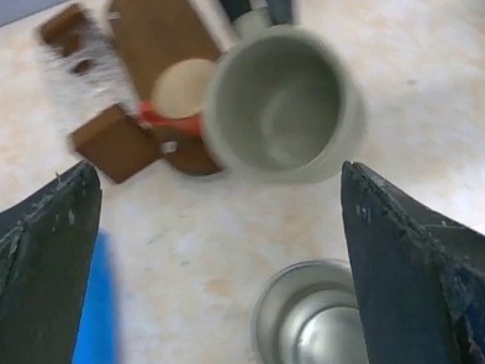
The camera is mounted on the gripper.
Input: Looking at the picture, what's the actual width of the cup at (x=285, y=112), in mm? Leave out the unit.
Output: 68
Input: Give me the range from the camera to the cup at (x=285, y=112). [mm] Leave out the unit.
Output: 252
